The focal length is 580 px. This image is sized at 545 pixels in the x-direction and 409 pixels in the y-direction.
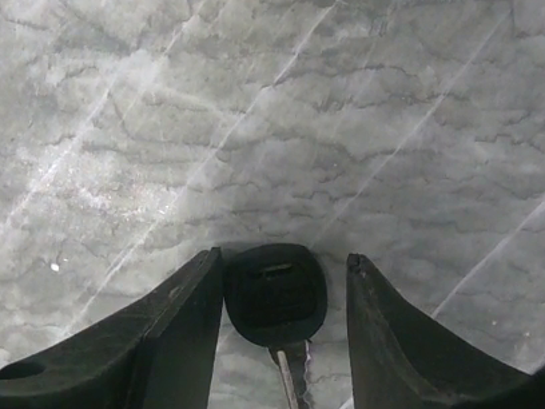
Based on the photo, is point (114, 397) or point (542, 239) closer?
point (114, 397)

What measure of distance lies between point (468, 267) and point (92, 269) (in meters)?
0.100

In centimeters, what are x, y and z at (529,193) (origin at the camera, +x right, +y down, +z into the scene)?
(6.7, -0.3, 14.6)

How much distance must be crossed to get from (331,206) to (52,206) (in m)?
0.071

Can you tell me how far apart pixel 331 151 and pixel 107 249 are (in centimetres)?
6.4

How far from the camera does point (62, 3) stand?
0.134 metres

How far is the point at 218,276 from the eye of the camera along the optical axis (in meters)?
0.139

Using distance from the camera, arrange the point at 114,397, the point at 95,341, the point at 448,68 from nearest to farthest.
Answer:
1. the point at 114,397
2. the point at 95,341
3. the point at 448,68

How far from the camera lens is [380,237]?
151 mm

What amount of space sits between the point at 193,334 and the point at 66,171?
0.202ft

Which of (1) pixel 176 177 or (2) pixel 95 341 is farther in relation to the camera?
(1) pixel 176 177

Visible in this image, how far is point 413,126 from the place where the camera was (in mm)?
141

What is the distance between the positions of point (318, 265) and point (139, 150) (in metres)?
0.054

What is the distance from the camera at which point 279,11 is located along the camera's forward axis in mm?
133

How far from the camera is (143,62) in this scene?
0.453ft

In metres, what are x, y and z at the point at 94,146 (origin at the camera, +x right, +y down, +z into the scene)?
(-0.044, -0.014, 0.145)

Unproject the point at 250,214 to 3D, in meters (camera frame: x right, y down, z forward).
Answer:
(-0.005, 0.003, 0.150)

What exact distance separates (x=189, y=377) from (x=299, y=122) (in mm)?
66

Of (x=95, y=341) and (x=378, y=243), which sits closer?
(x=95, y=341)

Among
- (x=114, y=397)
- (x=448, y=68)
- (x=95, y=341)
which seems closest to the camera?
(x=114, y=397)

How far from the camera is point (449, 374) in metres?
0.072

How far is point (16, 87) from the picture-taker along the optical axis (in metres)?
0.141

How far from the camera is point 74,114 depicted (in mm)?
143
